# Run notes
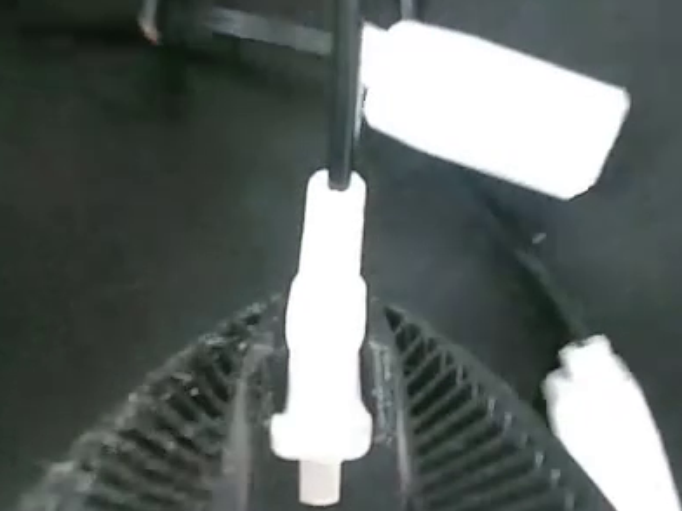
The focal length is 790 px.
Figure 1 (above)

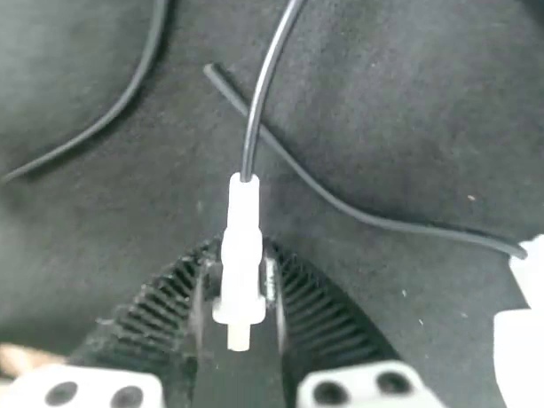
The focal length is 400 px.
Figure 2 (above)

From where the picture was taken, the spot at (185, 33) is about 11.9 cm away.
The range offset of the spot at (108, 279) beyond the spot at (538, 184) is 2.6 cm.
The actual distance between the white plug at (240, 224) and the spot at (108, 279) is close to 7.7 cm.
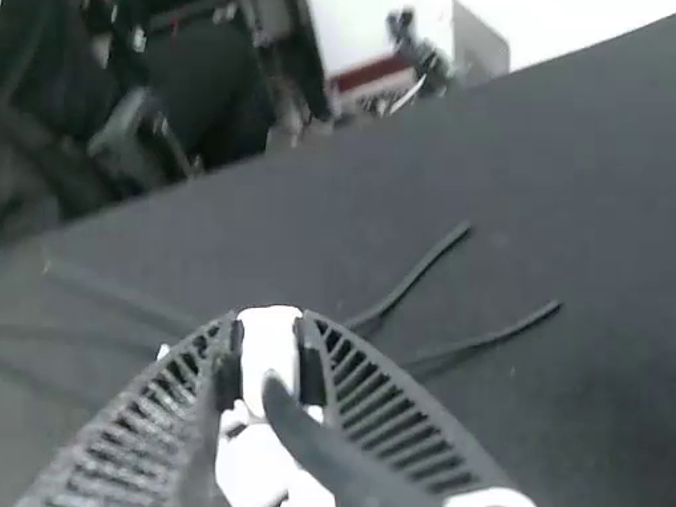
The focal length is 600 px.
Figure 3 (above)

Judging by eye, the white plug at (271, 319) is 12.9 cm from the camera.
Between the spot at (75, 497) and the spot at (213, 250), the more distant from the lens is the spot at (213, 250).
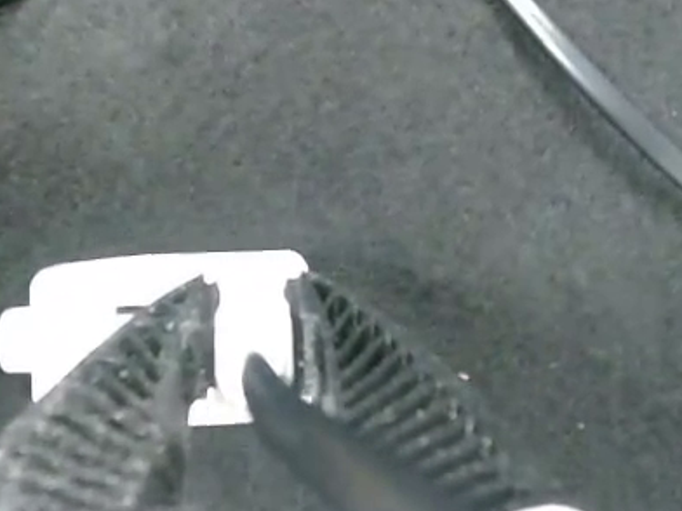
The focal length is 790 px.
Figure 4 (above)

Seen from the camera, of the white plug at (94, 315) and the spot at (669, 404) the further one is the spot at (669, 404).
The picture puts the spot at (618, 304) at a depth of 16.0 cm.
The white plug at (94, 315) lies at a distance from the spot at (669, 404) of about 11.1 cm.
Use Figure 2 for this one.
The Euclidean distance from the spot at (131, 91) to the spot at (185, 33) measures 2.6 cm.
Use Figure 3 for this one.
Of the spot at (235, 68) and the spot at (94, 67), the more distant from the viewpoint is the spot at (235, 68).
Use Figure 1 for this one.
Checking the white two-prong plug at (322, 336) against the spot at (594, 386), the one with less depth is the white two-prong plug at (322, 336).
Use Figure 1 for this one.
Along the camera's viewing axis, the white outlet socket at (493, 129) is 15.8 cm out.
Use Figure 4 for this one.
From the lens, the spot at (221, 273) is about 13.6 cm away.
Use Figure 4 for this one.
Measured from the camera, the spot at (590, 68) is 15.6 cm away.
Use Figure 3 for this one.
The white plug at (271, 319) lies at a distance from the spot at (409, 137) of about 31.6 cm.
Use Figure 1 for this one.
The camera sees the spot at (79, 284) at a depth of 19.0 cm.
